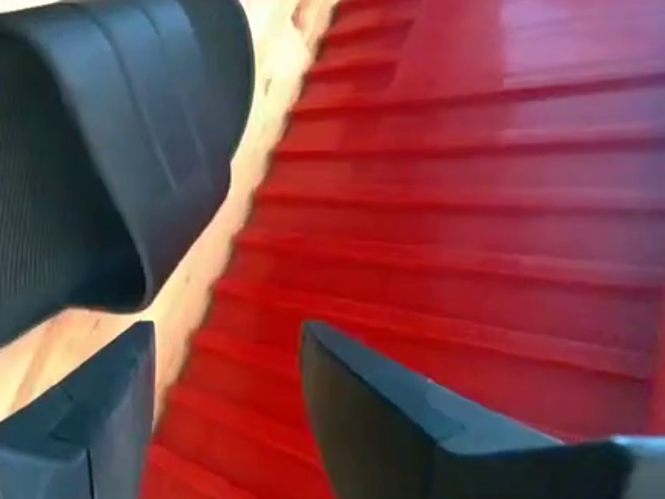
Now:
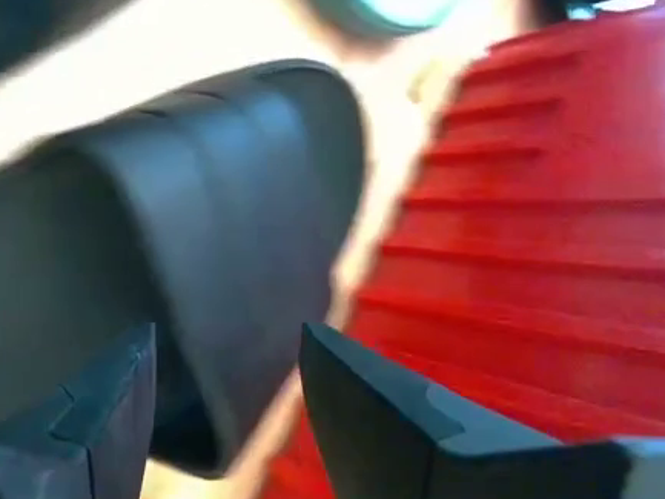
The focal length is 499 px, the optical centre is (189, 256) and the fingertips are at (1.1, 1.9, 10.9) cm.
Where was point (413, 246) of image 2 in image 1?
[299, 149]
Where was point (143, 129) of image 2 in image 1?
[63, 16]
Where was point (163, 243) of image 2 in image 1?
[93, 119]
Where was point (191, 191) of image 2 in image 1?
[112, 75]
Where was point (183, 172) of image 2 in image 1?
[103, 58]
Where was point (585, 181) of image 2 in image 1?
[441, 82]
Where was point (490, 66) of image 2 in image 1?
out of view
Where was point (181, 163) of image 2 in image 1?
[101, 49]
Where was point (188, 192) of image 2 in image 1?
[109, 76]
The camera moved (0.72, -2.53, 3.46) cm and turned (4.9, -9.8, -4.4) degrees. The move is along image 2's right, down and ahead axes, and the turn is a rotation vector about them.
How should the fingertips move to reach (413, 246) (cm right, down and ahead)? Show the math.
Same point in image 1: (299, 149)
Lens distortion: small
Without the rotation = (299, 149) rotated by (-4.9, 9.8, 4.4) degrees = (397, 201)
Parallax in y = 201 - 246 = -45 px
Pixels from centre = 201 - 256 = -55 px
Depth = (focal length · move down - pixels from centre · move ahead) / parallax = (499 · (-2.53) - (-55) · 3.46) / (-45) = (-1262.47 - (-190.3)) / (-45) = -1072.17 / (-45) = 23.8 cm
Right of the camera = (x - centre x) · depth / focal length = (413 - 189) · 23.8 / 499 = 10.7 cm
Down from the camera = (y - centre y) · depth / focal length = (246 - 256) · 23.8 / 499 = -0.5 cm
From the fingertips = (right, down, depth) - fingertips = (10.7, -0.5, 23.8) - (1.1, 1.9, 10.9) = (9.6, -2.4, 12.9) cm
Would the fingertips close on that exact spot? no
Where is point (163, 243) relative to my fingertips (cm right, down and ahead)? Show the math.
Same point in image 1: (93, 119)
Lens distortion: small
Without the rotation = (93, 119) rotated by (-4.9, 9.8, 4.4) degrees = (189, 162)
Parallax in y = 162 - 243 = -81 px
Pixels from centre = 162 - 256 = -94 px
Depth = (focal length · move down - pixels from centre · move ahead) / parallax = (499 · (-2.53) - (-94) · 3.46) / (-81) = (-1262.47 - (-325.24)) / (-81) = -937.23 / (-81) = 11.6 cm
Right of the camera = (x - centre x) · depth / focal length = (163 - 189) · 11.6 / 499 = -0.6 cm
Down from the camera = (y - centre y) · depth / focal length = (243 - 256) · 11.6 / 499 = -0.3 cm
From the fingertips = (right, down, depth) - fingertips = (-0.6, -0.3, 11.6) - (1.1, 1.9, 10.9) = (-1.7, -2.2, 0.7) cm
Would the fingertips close on that exact spot? no
